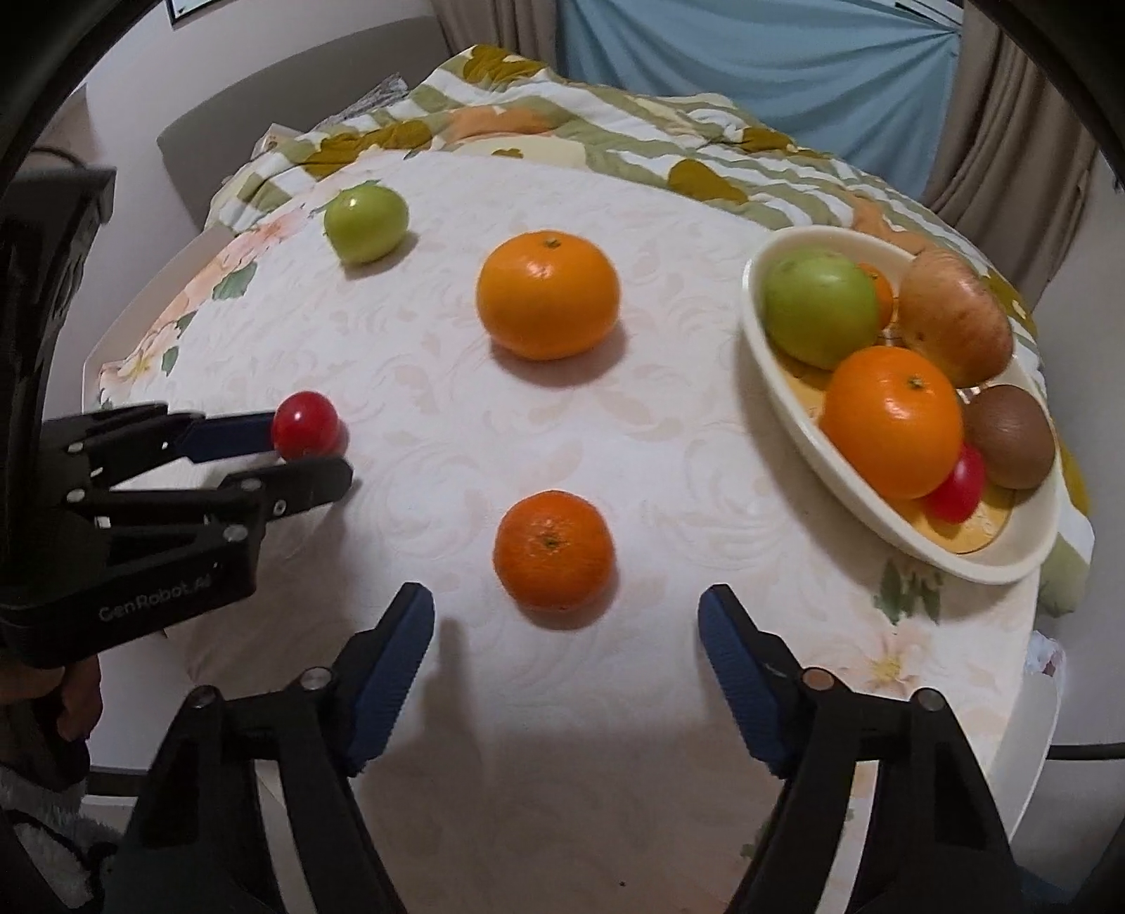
The cream bowl located at [794, 415] — depth?
=> Roughly 4.7 inches from the viewpoint.
Before the grasp: does the small mandarin located at [553, 549] fit within a 3.1 inches grip aperture? True or false?
=> true
What's the spatial distance between the small mandarin located at [553, 549] and the cream bowl located at [794, 415]?
=> ~3.3 inches
